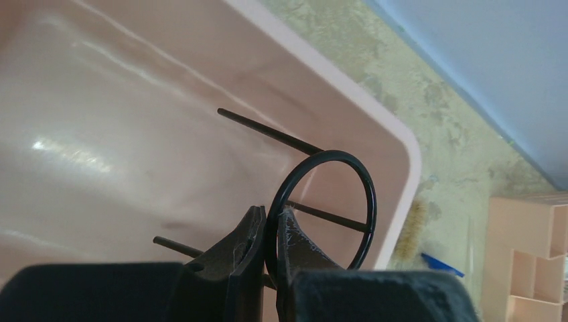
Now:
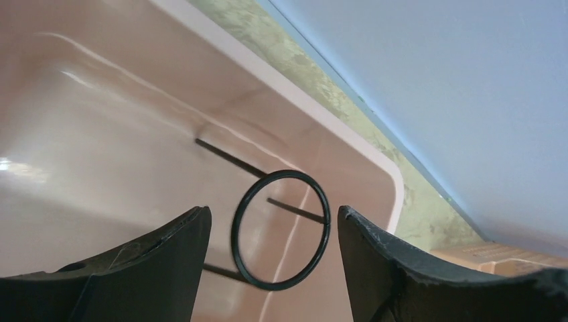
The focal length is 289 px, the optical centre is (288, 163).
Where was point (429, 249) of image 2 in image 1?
[489, 196]
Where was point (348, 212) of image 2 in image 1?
on the gripper
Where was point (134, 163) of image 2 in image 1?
[169, 92]
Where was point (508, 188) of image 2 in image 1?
out of view
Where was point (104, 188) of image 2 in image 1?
[144, 117]
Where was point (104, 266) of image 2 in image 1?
on the gripper
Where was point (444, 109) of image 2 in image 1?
[501, 17]
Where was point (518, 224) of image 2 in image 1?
out of view
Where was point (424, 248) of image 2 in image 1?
[483, 195]
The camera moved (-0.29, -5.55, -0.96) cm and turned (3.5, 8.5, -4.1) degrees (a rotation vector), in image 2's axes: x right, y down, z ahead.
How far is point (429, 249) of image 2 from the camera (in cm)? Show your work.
Same point in image 1: (489, 196)
Lens distortion: small
With the camera's turn undone = (489, 196) rotated by (-3.5, -8.5, 4.1) degrees = (429, 222)
Parallax in y = 222 - 249 = -27 px
Pixels from centre = 222 - 163 = 59 px
Depth = (focal length × move down - pixels from centre × move ahead) / parallax = (289 × (-5.55) - 59 × (-0.96)) / (-27) = (-1603.95 - (-56.64)) / (-27) = -1547.31 / (-27) = 57.3 cm
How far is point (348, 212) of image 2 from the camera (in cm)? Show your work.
Same point in image 1: it moves with the camera, so can't triangulate
Depth by eye ≈ 12.9 cm
